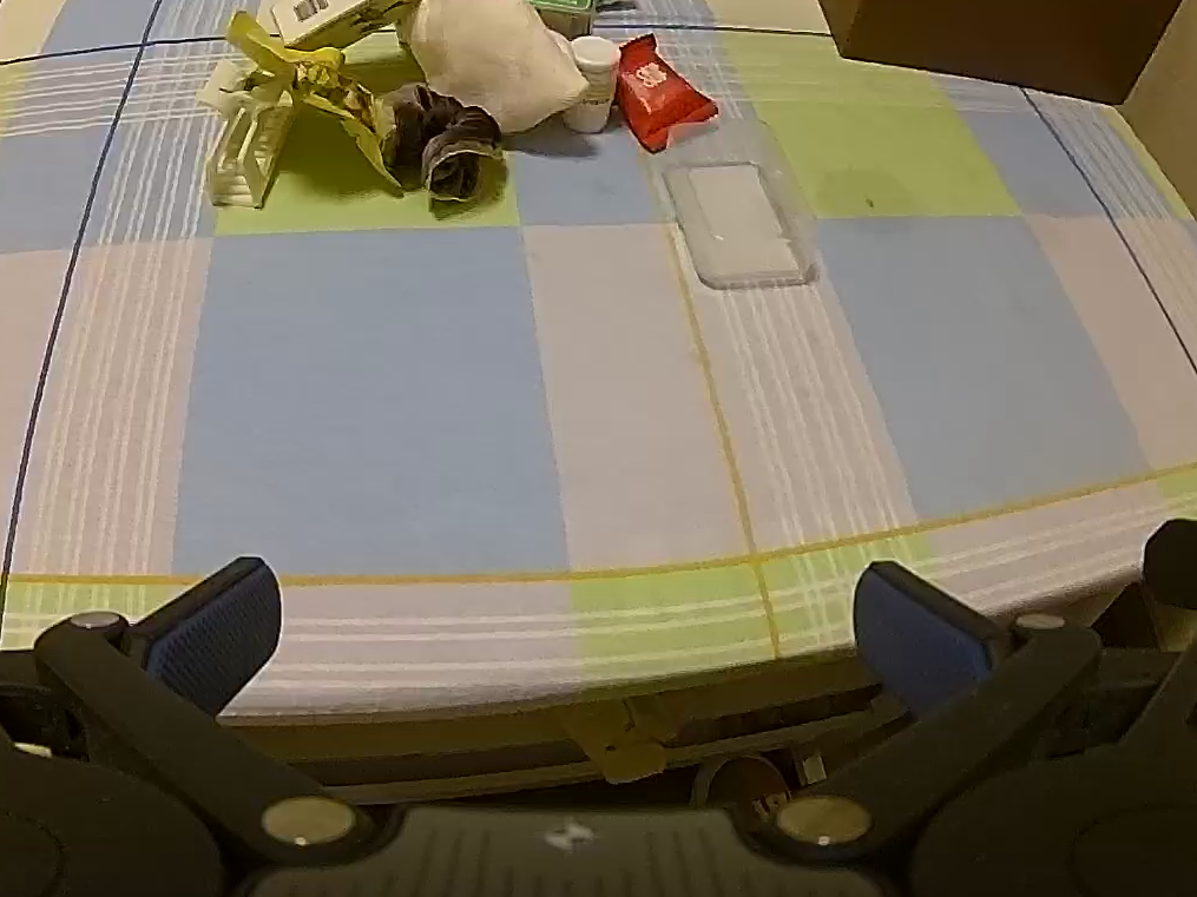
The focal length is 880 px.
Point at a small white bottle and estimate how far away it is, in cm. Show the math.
Location: (591, 79)
Edge pixels: (588, 133), (596, 36)
Size in the image = √((596 - 588)² + (133 - 36)²) = 97 px
True size ≈ 5.1 cm
Distance from the camera = focal length · true size / size in the image = 880 · 5.1 / 97 = 46.3 cm
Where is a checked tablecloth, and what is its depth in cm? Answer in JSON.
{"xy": [380, 363], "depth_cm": 36.1}
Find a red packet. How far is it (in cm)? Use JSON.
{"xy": [661, 88], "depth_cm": 45.4}
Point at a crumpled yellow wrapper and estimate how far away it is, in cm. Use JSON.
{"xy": [309, 79], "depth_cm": 38.6}
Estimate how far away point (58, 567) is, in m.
0.291
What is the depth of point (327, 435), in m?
0.339
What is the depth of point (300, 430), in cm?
33.9
